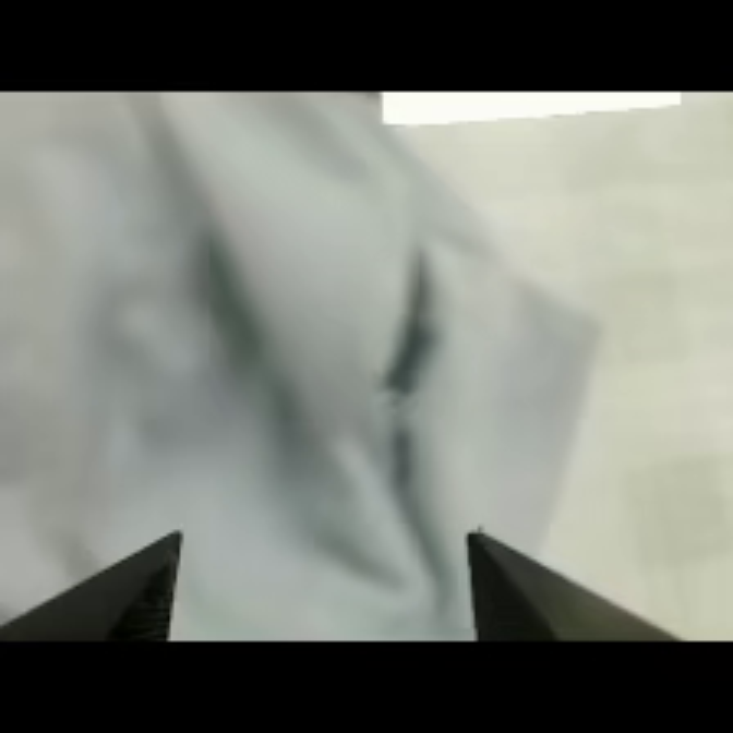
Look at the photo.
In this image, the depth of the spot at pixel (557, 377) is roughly 32.3 cm.
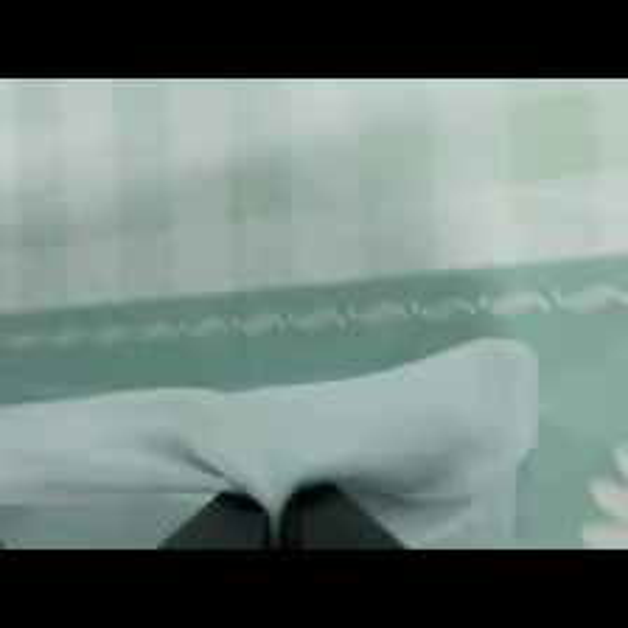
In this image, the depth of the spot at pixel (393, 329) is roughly 36.8 cm.
